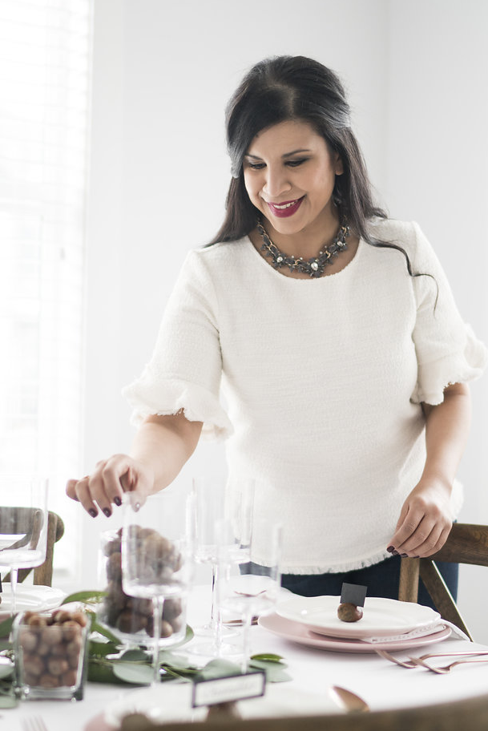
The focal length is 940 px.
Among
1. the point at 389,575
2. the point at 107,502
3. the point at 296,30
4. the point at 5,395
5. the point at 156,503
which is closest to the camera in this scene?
the point at 156,503

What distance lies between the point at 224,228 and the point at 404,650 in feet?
2.95

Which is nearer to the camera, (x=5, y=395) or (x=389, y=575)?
(x=389, y=575)

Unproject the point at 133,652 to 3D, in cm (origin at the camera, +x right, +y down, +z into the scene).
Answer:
(-13, 34, 109)

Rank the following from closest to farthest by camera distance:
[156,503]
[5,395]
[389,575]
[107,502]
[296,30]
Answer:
[156,503], [107,502], [389,575], [5,395], [296,30]

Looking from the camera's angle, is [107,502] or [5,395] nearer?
[107,502]

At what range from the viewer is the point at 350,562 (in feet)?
5.32

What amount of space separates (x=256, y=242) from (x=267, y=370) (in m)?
0.26

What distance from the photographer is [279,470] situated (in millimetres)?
1668

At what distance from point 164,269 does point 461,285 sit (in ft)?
2.91

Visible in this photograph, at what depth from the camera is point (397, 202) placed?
10.2 feet

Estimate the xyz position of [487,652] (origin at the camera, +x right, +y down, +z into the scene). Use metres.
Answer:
(0.30, 0.36, 1.15)

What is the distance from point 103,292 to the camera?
8.56ft

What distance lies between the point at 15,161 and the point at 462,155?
1.32 metres

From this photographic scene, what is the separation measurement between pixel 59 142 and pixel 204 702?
6.94 ft

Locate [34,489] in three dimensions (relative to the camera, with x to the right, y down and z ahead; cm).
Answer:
(-25, 15, 112)

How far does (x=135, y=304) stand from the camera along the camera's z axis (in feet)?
8.74

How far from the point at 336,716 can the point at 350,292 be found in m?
1.24

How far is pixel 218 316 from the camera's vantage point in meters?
1.69

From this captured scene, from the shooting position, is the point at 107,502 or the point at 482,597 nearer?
the point at 107,502

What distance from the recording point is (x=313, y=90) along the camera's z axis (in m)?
1.64

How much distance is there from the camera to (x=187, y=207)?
276 centimetres

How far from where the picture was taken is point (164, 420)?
1618 mm
